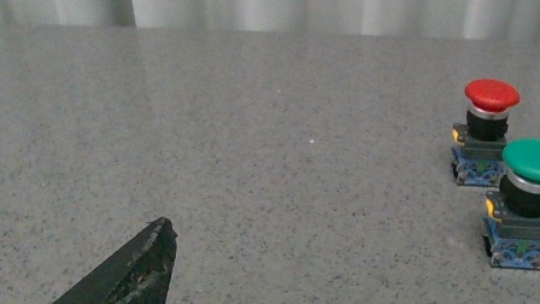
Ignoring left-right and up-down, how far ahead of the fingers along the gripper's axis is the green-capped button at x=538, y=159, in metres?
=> 0.144 m
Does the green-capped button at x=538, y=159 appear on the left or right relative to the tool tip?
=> right
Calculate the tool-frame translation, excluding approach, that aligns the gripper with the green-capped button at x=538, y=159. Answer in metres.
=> 0.110 m to the right, 0.082 m down
